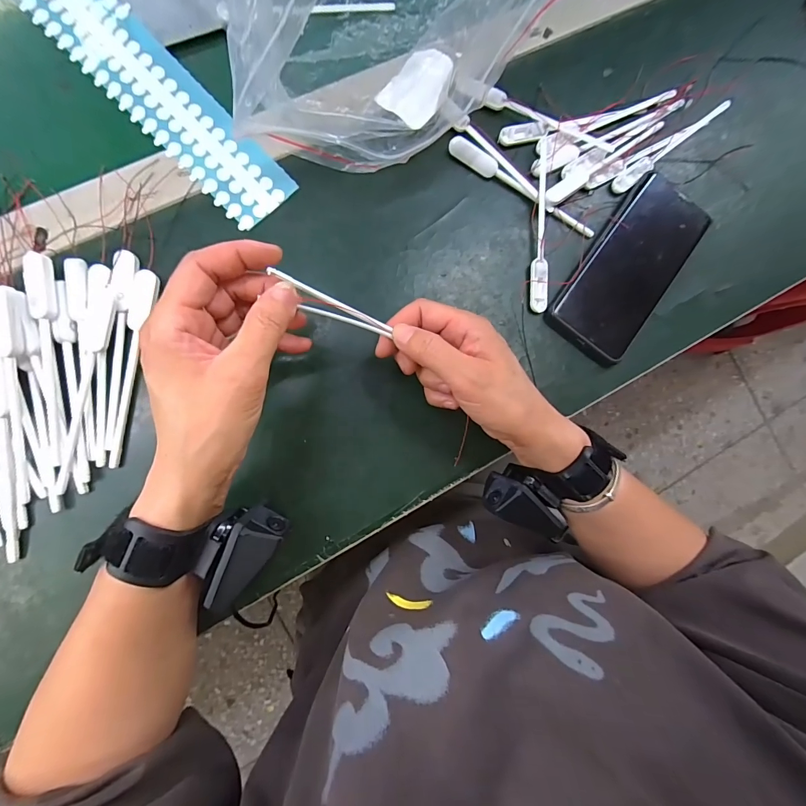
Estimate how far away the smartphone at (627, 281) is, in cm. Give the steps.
Edge pixels: (682, 194), (575, 346)
Real size parallel to the image plane ≈ 16.2 cm
Apparent size = √((682 − 575)² + (346 − 194)²) = 186 px
Focal length ≈ 390 px
Depth = focal length × real size ÷ apparent size = 390 × 16.2 ÷ 186 = 34.0 cm
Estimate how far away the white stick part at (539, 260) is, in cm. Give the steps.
Edge pixels: (538, 141), (538, 314)
Real size parallel to the image plane ≈ 14.8 cm
Apparent size = 314 − 141 = 173 px
Depth = focal length × real size ÷ apparent size = 390 × 14.8 ÷ 173 = 33.4 cm
